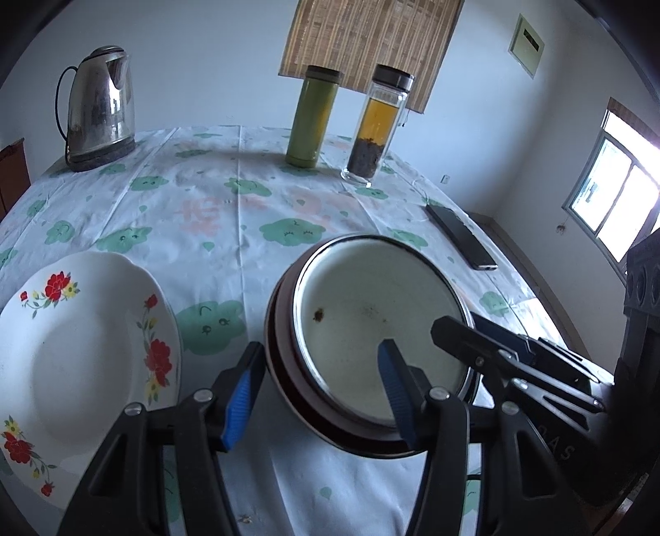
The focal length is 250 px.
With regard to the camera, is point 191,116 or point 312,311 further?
point 191,116

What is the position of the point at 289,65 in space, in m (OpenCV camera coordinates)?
(-0.214, -1.395, 1.171)

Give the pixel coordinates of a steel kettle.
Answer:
(100, 108)

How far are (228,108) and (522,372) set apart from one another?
178.8cm

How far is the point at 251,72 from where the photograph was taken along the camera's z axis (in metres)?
1.11

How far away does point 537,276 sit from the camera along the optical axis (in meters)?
2.21

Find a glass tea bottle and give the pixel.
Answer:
[377, 123]

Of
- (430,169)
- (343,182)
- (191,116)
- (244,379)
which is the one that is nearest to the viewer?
(244,379)

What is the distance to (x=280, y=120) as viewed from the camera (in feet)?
4.69

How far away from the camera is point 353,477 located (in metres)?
0.12

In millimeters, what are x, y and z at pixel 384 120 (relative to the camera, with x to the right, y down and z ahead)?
(99, -258, 335)

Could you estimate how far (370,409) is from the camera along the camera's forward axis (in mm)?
131

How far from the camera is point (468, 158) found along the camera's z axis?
6.560 ft

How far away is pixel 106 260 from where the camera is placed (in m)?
0.13

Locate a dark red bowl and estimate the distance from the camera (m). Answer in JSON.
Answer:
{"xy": [284, 367], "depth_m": 0.098}

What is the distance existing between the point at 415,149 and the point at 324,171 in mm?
1888

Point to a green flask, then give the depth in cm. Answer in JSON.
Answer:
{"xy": [314, 115], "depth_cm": 34.6}

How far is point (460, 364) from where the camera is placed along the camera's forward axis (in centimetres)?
12.5

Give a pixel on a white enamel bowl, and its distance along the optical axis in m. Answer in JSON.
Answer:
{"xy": [371, 304], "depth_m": 0.163}

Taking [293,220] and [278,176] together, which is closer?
[293,220]

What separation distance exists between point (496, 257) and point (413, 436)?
0.44 m

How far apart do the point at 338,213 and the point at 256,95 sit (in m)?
1.51
